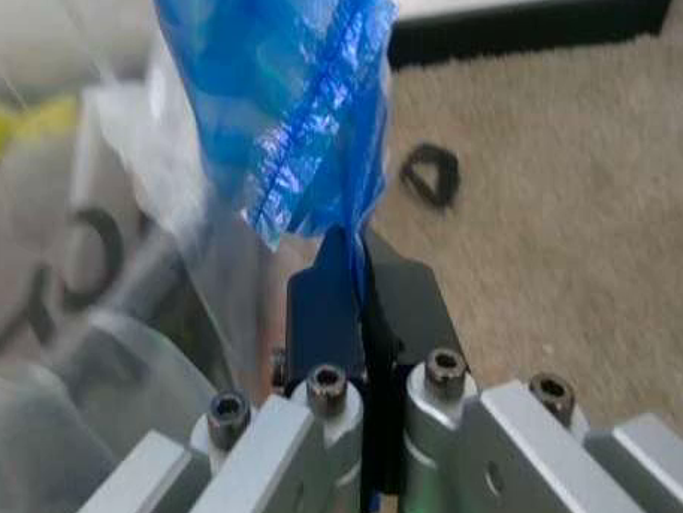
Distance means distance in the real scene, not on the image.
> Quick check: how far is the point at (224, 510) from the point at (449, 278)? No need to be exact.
39 cm.
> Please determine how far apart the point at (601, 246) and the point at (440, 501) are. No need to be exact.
42 cm.
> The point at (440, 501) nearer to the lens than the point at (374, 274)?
Yes.
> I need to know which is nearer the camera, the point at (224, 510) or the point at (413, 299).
The point at (224, 510).
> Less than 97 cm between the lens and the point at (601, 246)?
Yes.
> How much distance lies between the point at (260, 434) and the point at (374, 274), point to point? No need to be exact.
5 cm.
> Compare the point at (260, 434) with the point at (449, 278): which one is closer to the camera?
The point at (260, 434).
